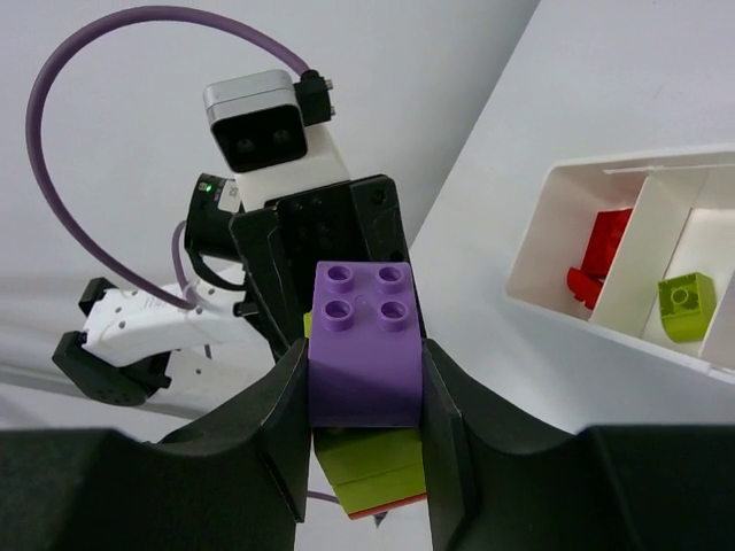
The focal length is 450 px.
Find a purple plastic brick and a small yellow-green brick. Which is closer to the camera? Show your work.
Purple plastic brick: pixel (365, 344), depth: about 12.2 cm
Small yellow-green brick: pixel (686, 308), depth: about 34.1 cm
Compare the depths: 12.2 < 34.1
Answer: purple plastic brick
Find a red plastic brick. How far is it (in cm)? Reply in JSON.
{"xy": [597, 258], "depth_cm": 42.4}
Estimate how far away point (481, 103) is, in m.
0.851
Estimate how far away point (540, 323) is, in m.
0.500
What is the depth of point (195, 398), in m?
0.538
